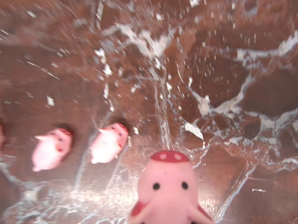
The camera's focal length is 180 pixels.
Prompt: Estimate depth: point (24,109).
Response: 25.8 cm

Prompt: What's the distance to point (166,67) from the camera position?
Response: 24.0 cm

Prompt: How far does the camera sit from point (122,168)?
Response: 24.2 cm

